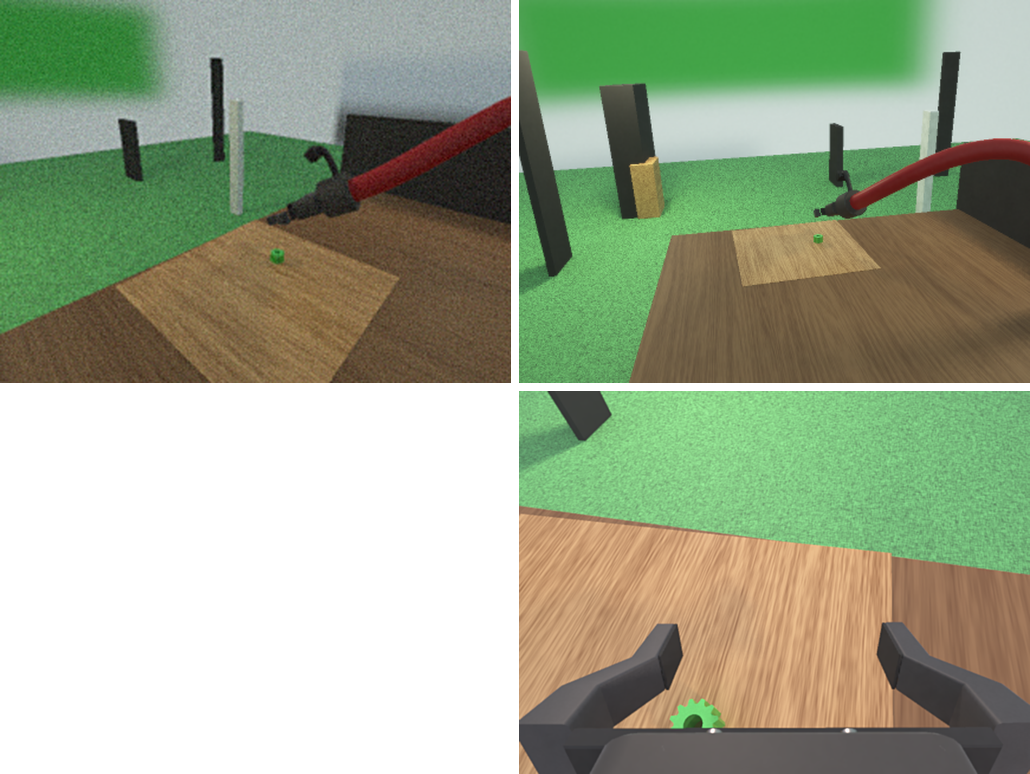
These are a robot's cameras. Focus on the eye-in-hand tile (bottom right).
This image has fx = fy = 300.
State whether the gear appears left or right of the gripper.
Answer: Left.
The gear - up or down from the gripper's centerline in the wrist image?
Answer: Down.
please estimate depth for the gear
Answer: ~176 mm.
